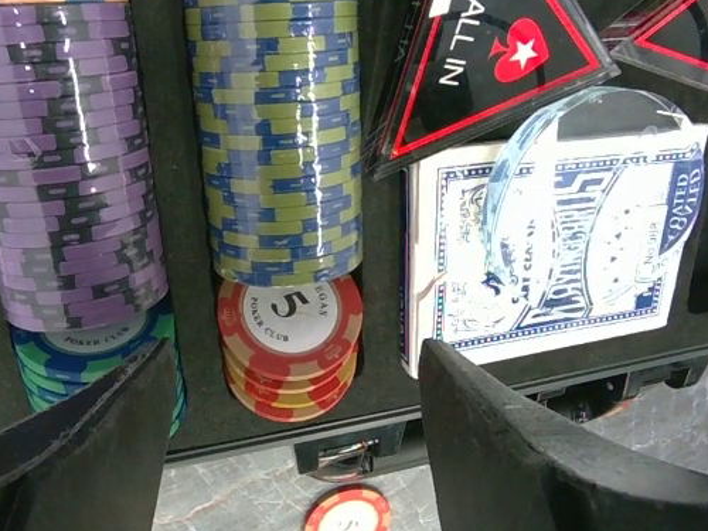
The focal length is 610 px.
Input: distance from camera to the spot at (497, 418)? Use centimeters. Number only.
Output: 9.5
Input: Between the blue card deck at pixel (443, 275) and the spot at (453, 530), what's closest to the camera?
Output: spot at (453, 530)
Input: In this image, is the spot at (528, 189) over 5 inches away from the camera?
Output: Yes
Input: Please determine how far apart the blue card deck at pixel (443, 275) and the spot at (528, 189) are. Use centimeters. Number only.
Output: 3.2
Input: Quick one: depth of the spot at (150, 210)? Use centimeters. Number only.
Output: 13.9
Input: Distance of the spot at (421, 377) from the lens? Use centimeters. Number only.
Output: 14.7
